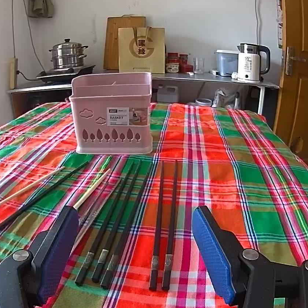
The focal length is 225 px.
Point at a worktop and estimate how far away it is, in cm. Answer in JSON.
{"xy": [263, 208], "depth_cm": 25.6}
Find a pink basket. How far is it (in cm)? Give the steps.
Position in the image: (113, 113)
Opposite edges: (72, 113), (149, 113)
Span in pixels = 149 − 72 = 77 px
Physical span ≈ 13.7 cm
Distance from the camera = focal length × physical span / span in pixels = 225 × 13.7 / 77 = 40.0 cm
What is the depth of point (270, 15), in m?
1.263
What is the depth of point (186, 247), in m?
0.216
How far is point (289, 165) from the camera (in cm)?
33.3
